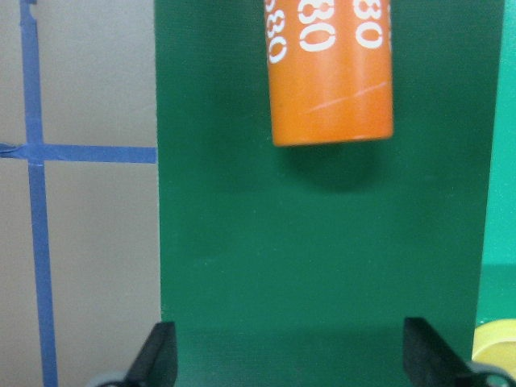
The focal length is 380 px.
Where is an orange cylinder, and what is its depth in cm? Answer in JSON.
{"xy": [328, 46], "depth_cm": 12.3}
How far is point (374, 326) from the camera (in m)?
0.18
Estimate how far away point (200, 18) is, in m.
0.16
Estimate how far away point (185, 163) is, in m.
0.16
